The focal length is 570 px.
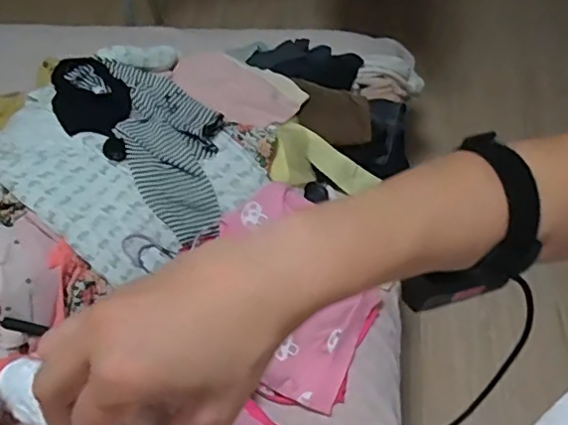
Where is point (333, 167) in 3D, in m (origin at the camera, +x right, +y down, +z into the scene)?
(0.097, -0.090, 1.124)

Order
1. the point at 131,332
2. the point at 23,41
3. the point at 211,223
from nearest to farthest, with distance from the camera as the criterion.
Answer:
the point at 131,332, the point at 211,223, the point at 23,41

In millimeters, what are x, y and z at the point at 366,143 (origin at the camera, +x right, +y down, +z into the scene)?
(169, -141, 1157)

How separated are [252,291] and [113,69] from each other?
902 millimetres

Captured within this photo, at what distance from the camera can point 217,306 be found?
0.853 ft

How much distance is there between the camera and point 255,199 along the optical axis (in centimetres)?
96.7

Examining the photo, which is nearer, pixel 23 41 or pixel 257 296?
pixel 257 296

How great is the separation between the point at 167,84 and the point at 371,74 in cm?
50.9

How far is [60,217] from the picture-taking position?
84.7cm

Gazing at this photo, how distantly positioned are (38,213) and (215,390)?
2.258 ft

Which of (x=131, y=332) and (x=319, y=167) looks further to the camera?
(x=319, y=167)

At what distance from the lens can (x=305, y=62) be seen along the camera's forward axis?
4.065 ft

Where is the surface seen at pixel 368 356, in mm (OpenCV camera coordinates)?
(147, 250, 983)

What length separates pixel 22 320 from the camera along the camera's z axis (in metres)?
0.852

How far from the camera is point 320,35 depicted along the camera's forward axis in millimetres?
1393

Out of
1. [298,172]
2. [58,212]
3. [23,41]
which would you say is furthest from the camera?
[23,41]

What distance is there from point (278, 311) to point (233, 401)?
4.8 cm

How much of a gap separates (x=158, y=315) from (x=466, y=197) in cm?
16.9

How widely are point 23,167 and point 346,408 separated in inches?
25.23

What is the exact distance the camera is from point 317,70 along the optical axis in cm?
119.6

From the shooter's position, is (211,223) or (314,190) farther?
(314,190)

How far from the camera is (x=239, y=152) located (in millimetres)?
1004

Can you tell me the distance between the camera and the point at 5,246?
2.787 ft
